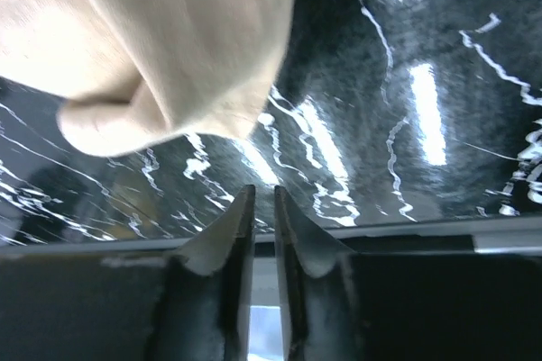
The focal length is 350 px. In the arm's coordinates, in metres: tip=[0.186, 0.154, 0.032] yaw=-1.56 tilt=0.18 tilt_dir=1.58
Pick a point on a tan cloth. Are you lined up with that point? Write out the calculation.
Tan cloth: at (154, 27)
Going straight down, the gripper lands at: (274, 144)
Error right in the picture ≈ -0.029 m
Error up in the picture ≈ 0.074 m
Picture right, in the arm's axes = (cos(yaw), sin(yaw)) = (cos(-1.56), sin(-1.56)) = (0.011, -1.000)
Picture up, in the arm's axes = (-sin(yaw), cos(yaw)) = (1.000, 0.011)
Move = error right × picture right + error up × picture up = -0.029 × (0.011, -1.000) + 0.074 × (1.000, 0.011) = (0.074, 0.030) m
New position = tip + move = (0.186, 0.154) + (0.074, 0.030) = (0.260, 0.184) m
Distance to move = √(0.074² + 0.030²) = 0.080 m
Lined up (within 0.02 m)? 0.080 ≥ 0.02, so no
